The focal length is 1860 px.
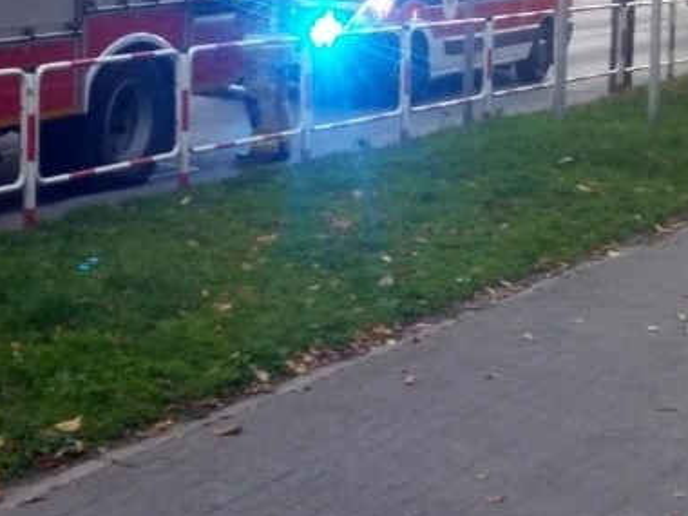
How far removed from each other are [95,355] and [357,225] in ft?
11.7

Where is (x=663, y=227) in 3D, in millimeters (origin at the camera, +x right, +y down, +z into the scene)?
(2053, -204, 12204)

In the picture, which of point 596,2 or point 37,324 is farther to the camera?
point 596,2

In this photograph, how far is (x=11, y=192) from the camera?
1220 centimetres

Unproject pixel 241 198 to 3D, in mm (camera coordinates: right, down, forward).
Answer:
(-659, -384, 12009)

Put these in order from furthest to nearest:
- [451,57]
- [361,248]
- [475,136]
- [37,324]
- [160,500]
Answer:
[451,57]
[475,136]
[361,248]
[37,324]
[160,500]

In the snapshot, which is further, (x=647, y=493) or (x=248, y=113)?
(x=248, y=113)

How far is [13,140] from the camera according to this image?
1304cm

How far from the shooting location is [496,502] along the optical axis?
6539mm

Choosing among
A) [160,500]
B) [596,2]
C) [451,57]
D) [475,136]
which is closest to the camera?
[160,500]

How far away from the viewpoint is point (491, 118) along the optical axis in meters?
16.3

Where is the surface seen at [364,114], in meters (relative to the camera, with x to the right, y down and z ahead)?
(0.18, -1.21, 15.76)

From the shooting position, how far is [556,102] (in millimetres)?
16367

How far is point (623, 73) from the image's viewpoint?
1985cm

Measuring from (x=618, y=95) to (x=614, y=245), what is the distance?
7620 mm

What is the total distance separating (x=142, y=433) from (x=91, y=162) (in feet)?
20.4

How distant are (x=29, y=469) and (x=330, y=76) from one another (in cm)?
917

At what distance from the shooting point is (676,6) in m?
20.6

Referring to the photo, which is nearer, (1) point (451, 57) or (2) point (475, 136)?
(2) point (475, 136)

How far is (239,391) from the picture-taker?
307 inches

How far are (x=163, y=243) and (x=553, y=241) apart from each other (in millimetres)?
2332

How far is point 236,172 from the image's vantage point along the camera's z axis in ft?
44.4

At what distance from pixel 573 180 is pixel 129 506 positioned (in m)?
7.31
